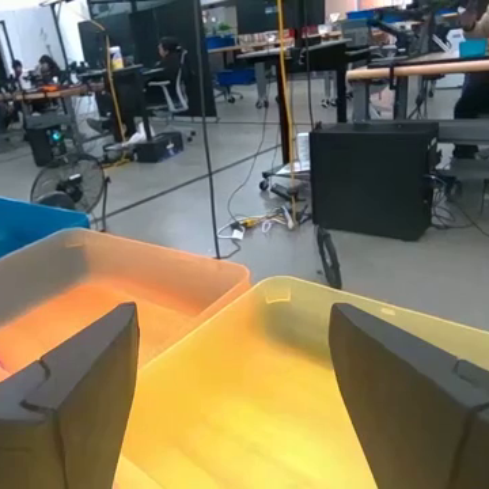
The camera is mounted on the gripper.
remaining gripper advance to the translucent yellow plastic tray @ column 241, row 423 - 14.1 centimeters.
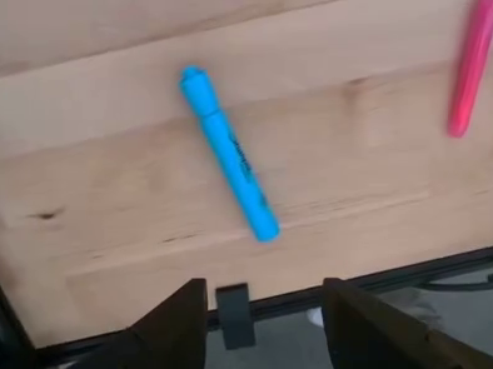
remaining gripper advance to the pink marker @ column 479, row 25 - 17.6 centimeters.
